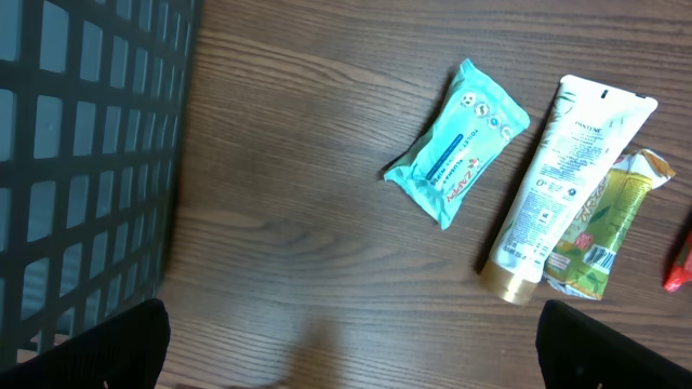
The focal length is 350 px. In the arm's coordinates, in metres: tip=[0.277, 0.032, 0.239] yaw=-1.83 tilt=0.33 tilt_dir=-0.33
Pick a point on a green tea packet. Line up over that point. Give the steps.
Green tea packet: pixel (580, 260)
Where the gripper would land: (340, 197)
Error right in the image ≈ 0.209 m
Error up in the image ≈ -0.047 m
Image right, in the arm's axes = (cos(yaw), sin(yaw)) = (cos(-1.83), sin(-1.83)) = (-0.256, -0.967)
Image up, in the arm's axes = (-sin(yaw), cos(yaw)) = (0.967, -0.256)
Move = error right × image right + error up × image up = 0.209 × (-0.256, -0.967) + (-0.047) × (0.967, -0.256) = (-0.099, -0.190) m
Goal = tip + move = (0.277, 0.032) + (-0.099, -0.190) = (0.178, -0.158) m
Length of the move = √((-0.099)² + (-0.190)²) = 0.214 m
Lined up before moving (within 0.02 m)? 0.214 ≥ 0.02, so no
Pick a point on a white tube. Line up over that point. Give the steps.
White tube: pixel (599, 113)
Where the gripper would land: (340, 197)
Error right in the image ≈ 0.229 m
Error up in the image ≈ 0.080 m
Image right, in the arm's axes = (cos(yaw), sin(yaw)) = (cos(-1.83), sin(-1.83)) = (-0.256, -0.967)
Image up, in the arm's axes = (-sin(yaw), cos(yaw)) = (0.967, -0.256)
Move = error right × image right + error up × image up = 0.229 × (-0.256, -0.967) + 0.080 × (0.967, -0.256) = (0.019, -0.242) m
Goal = tip + move = (0.277, 0.032) + (0.019, -0.242) = (0.296, -0.210) m
Length of the move = √(0.019² + (-0.242)²) = 0.243 m
Lined up before moving (within 0.02 m)? 0.243 ≥ 0.02, so no
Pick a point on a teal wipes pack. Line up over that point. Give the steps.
Teal wipes pack: pixel (481, 120)
Where the gripper would land: (340, 197)
Error right in the image ≈ 0.122 m
Error up in the image ≈ 0.073 m
Image right, in the arm's axes = (cos(yaw), sin(yaw)) = (cos(-1.83), sin(-1.83)) = (-0.256, -0.967)
Image up, in the arm's axes = (-sin(yaw), cos(yaw)) = (0.967, -0.256)
Move = error right × image right + error up × image up = 0.122 × (-0.256, -0.967) + 0.073 × (0.967, -0.256) = (0.039, -0.137) m
Goal = tip + move = (0.277, 0.032) + (0.039, -0.137) = (0.316, -0.105) m
Length of the move = √(0.039² + (-0.137)²) = 0.142 m
Lined up before moving (within 0.02 m)? 0.142 ≥ 0.02, so no
